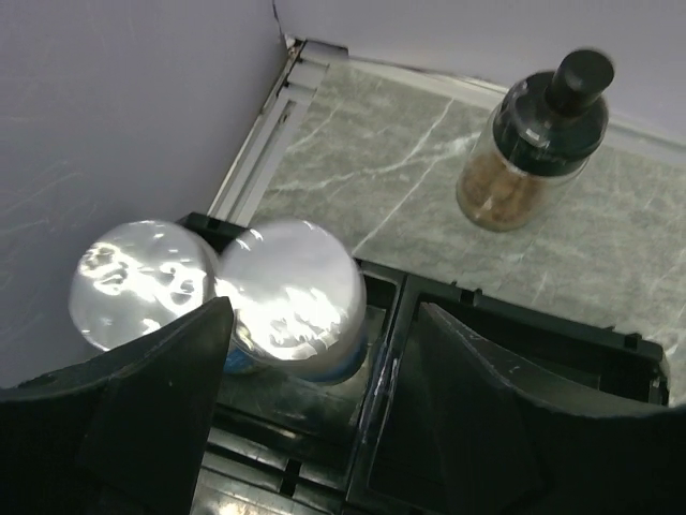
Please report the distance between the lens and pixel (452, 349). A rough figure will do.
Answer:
around 10 centimeters
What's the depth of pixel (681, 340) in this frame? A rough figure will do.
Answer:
around 30 centimeters
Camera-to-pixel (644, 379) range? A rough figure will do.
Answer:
around 24 centimeters
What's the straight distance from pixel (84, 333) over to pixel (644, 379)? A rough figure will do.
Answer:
around 29 centimeters
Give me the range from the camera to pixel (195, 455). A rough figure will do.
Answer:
around 12 centimeters
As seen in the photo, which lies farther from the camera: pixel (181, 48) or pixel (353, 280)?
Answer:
pixel (181, 48)
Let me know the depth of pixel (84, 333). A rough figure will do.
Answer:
around 16 centimeters
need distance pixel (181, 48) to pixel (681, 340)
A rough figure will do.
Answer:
around 40 centimeters
